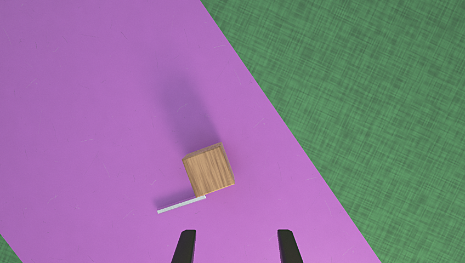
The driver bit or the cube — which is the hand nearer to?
the cube
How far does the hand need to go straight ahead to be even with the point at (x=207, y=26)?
8.8 inches
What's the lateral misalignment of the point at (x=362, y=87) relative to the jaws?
right: 5.0 inches
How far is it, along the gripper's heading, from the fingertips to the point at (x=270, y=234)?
4.9 inches
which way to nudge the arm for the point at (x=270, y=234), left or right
right
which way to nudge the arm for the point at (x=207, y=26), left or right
left
